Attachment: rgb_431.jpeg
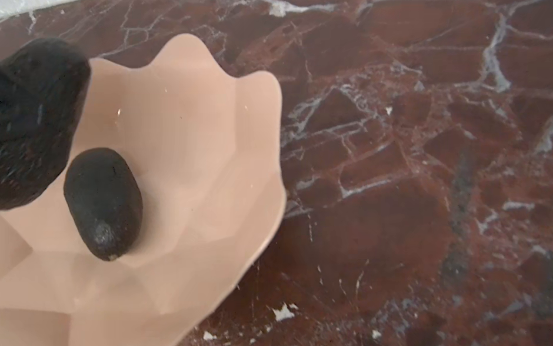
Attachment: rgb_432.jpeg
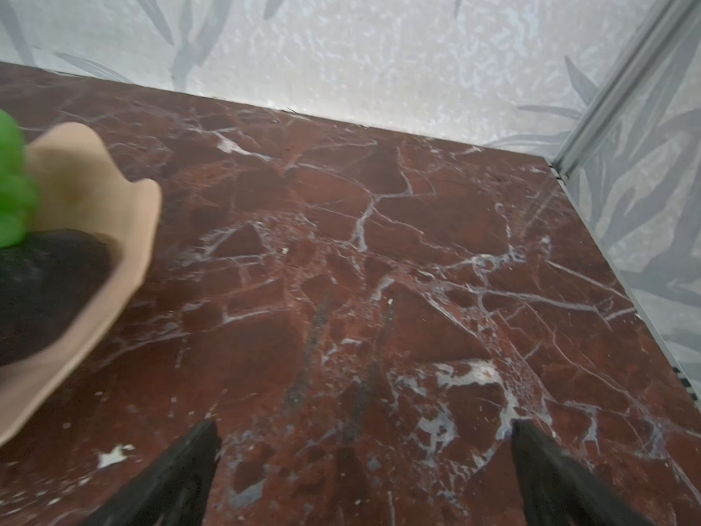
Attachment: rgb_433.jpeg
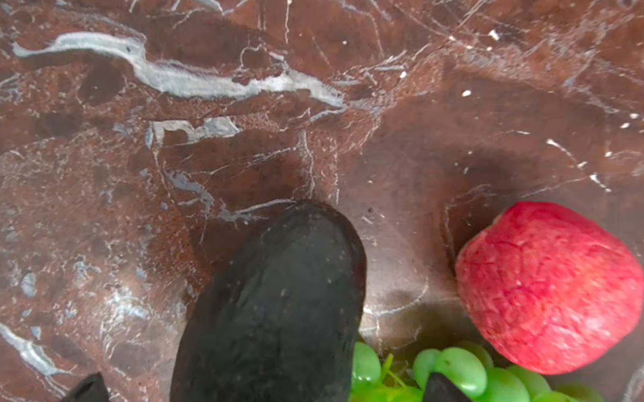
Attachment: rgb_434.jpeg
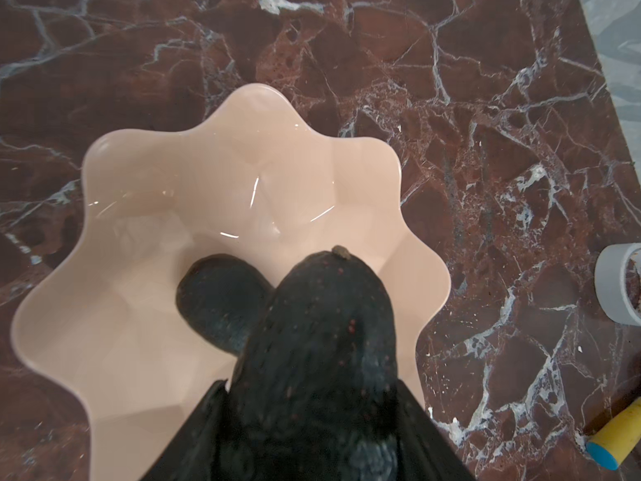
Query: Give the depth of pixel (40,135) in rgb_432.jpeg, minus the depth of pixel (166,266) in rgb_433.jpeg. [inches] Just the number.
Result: 7.1
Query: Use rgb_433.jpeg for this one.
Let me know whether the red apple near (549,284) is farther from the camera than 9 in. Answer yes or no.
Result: No.
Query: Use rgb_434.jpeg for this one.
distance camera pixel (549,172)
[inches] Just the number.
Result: 13.7
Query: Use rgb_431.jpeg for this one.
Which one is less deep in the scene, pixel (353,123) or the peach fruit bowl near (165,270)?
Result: peach fruit bowl near (165,270)
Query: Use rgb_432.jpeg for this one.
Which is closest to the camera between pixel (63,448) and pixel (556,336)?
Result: pixel (63,448)
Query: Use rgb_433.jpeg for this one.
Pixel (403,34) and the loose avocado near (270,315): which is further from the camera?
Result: pixel (403,34)
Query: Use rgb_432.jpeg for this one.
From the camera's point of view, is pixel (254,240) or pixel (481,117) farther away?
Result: pixel (481,117)
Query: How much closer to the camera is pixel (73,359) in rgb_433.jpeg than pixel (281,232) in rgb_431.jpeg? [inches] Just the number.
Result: 6.1
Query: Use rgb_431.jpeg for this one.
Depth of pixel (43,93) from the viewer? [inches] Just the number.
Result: 6.7
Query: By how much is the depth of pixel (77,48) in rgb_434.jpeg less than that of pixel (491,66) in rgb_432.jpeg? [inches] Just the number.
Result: 7.7
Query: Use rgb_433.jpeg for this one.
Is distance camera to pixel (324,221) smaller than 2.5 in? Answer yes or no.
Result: No.
